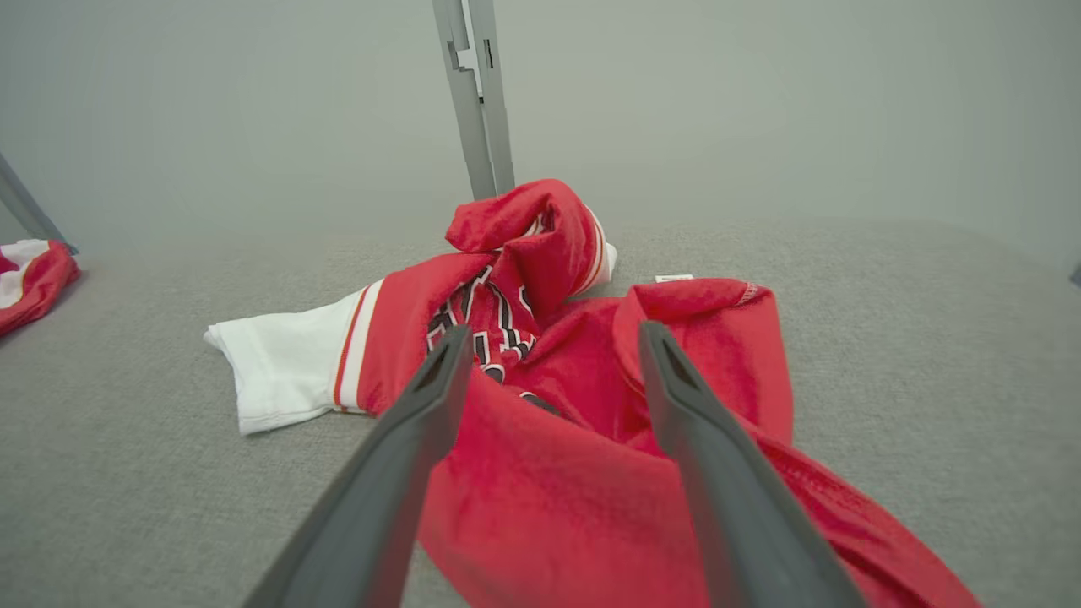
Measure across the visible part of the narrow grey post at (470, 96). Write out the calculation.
Actual span ≈ 7.7 cm
Endpoints: (452, 100), (502, 90)
Apparent span = √((502 − 452)² + (100 − 90)²) = 51 px
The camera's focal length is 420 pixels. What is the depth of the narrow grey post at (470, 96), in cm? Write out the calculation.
Distance = focal length × actual span / apparent span = 420 × 7.7 / 51 = 63.4 cm
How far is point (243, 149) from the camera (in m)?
0.70
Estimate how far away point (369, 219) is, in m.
0.76
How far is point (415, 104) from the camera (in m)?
0.63
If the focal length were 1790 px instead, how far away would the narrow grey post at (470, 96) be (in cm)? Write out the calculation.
Distance = focal length × actual span / apparent span = 1790 × 7.7 / 51 = 270.3 cm
